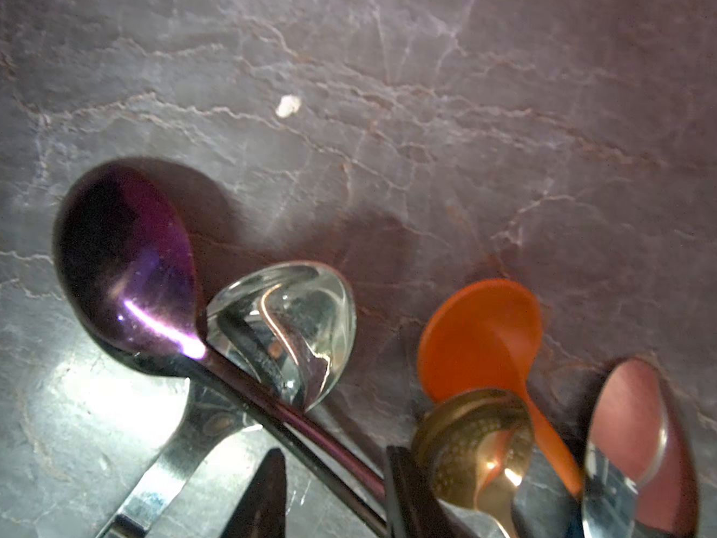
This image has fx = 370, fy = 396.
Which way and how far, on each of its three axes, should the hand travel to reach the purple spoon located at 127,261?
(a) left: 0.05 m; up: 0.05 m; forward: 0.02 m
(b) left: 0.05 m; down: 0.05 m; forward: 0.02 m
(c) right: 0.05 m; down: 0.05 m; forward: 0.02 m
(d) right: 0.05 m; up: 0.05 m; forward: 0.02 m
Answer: a
